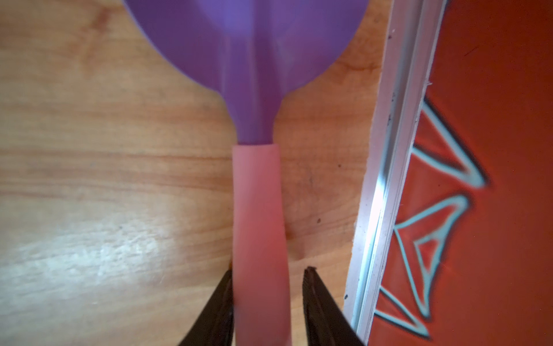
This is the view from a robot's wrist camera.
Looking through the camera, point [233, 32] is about 6.2 centimetres away.
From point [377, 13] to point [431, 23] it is 8.0 centimetres.
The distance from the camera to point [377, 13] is 7.6 centimetres.
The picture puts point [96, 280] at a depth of 7.9 centimetres.
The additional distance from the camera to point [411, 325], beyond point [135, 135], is 12.2 centimetres.
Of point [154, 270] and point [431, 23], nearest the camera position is point [154, 270].
